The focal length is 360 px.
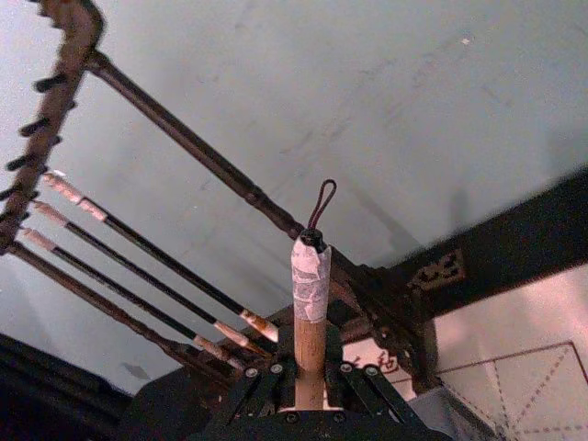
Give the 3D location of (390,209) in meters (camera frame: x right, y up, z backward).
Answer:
(0.103, 0.012, -0.381)

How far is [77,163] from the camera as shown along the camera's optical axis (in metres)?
0.435

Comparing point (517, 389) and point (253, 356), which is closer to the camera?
point (517, 389)

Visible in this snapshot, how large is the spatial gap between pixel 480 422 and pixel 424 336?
3.29 inches

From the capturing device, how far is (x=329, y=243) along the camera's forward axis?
1.422 feet

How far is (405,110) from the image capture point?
309 mm

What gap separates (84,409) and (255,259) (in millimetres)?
749

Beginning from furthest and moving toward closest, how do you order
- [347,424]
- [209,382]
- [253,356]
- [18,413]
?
[18,413] → [209,382] → [253,356] → [347,424]

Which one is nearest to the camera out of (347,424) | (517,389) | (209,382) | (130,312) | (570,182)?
(347,424)

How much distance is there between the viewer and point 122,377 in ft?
2.931

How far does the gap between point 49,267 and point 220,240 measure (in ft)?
0.620

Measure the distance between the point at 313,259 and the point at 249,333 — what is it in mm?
247

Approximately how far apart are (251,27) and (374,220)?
22.5 centimetres

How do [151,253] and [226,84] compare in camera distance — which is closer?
[151,253]

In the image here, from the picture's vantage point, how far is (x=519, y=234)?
316 millimetres

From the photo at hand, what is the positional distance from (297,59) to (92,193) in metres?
0.325

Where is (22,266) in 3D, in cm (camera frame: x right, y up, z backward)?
(-47.4, -8.1, -63.0)

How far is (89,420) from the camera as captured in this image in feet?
2.922

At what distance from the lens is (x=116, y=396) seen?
0.950 m

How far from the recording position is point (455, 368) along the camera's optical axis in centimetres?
28.0

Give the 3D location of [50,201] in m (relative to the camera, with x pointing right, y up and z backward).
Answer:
(-0.330, 0.026, -0.492)

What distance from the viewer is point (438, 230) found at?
0.384m

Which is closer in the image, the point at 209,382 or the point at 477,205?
the point at 477,205
